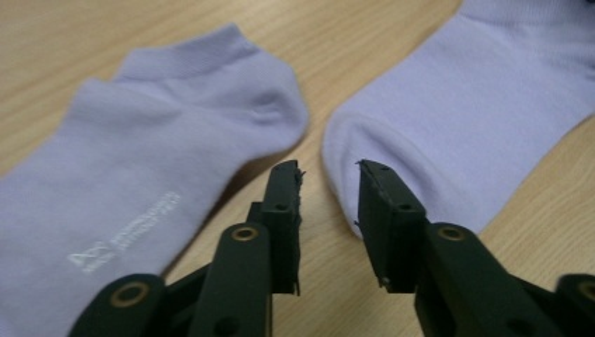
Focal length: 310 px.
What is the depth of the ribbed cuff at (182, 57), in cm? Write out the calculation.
True size ≈ 6.5 cm
Edge pixels: (117, 75), (246, 40)
Apparent size = √((246 - 117)² + (75 - 40)²) = 134 px
Distance = focal length · true size / apparent size = 310 · 6.5 / 134 = 15.0 cm
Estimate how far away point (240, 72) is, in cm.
14.9
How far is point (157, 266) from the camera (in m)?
0.12
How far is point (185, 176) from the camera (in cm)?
12.9
